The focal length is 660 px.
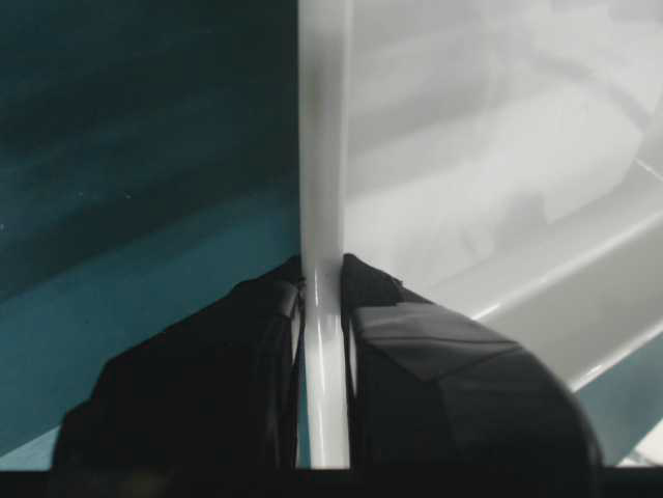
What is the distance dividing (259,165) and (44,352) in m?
0.071

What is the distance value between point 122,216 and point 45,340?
3.7 cm

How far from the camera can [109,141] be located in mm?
145

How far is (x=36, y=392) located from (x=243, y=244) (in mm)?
64

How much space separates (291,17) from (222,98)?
0.026 metres

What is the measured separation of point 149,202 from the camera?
0.156 m

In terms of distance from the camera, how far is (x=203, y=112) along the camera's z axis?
6.04 inches

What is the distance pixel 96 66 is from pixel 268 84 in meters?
0.042

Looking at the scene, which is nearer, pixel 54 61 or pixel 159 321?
pixel 54 61

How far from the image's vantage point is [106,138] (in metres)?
0.144

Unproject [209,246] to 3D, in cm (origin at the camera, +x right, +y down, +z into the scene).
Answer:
(-2.8, 0.0, 16.9)

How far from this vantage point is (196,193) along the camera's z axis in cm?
16.1

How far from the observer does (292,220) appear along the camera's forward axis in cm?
18.2

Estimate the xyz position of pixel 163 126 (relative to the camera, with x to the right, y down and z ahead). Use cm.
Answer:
(-3.5, -2.7, 14.9)

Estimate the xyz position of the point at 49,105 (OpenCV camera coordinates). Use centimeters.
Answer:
(-5.5, -2.9, 13.5)

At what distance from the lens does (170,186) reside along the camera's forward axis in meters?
0.157

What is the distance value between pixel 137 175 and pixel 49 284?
3.3 centimetres

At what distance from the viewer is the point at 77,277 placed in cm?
15.7

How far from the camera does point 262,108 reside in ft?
0.532
